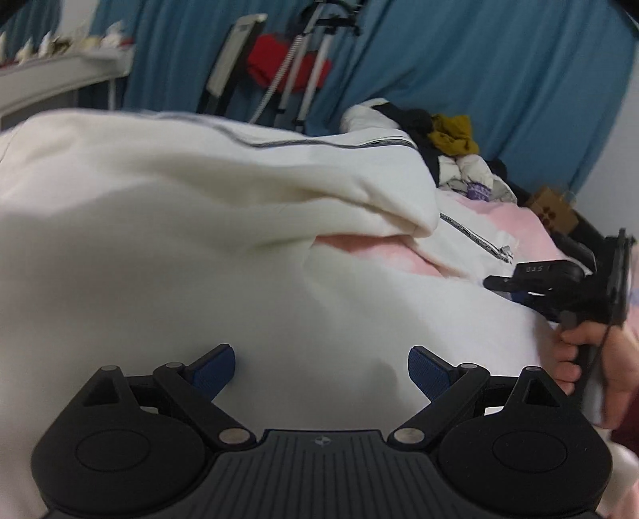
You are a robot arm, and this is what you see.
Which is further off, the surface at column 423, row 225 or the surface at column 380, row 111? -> the surface at column 380, row 111
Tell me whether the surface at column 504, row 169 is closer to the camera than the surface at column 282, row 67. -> no
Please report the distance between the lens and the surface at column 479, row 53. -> 110.1 centimeters
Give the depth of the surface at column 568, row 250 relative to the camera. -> 96.8 centimeters
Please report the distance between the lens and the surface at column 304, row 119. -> 120.3 centimeters
